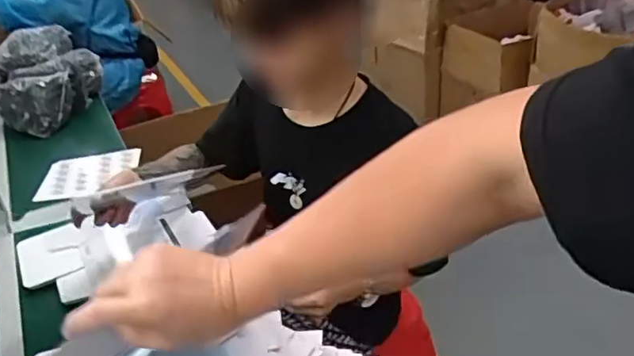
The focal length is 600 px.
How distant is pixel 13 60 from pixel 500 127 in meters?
1.68

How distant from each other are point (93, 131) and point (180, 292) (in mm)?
1360

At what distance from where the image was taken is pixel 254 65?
35.74 inches

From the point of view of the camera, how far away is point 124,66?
2.51 metres

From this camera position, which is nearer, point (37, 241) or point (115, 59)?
point (37, 241)

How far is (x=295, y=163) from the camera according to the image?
42.24 inches

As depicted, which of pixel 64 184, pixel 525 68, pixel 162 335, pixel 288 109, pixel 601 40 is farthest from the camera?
pixel 525 68

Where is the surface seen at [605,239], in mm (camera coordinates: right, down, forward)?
(169, 36, 370)

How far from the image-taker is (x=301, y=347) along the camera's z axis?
747 mm

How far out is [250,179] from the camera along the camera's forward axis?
1311 mm

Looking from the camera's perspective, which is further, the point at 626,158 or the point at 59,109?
the point at 59,109

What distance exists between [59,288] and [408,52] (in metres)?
2.09

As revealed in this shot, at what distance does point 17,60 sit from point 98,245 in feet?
2.78

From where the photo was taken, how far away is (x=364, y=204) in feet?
1.47

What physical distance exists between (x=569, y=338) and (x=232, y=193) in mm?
842

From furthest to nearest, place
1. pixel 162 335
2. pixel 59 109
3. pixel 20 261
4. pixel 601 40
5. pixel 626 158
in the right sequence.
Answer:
pixel 601 40 > pixel 59 109 > pixel 20 261 > pixel 162 335 > pixel 626 158

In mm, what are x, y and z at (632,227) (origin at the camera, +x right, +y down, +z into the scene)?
(182, 29, 366)

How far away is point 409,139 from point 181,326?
0.775 ft

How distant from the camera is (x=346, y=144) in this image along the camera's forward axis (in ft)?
3.40

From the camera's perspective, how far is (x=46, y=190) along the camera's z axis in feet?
4.48

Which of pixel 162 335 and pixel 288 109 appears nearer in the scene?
pixel 162 335

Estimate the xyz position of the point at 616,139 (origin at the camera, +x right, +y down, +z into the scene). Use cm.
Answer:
(16.0, -2.0, 33.8)

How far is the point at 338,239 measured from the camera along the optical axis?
0.47 m
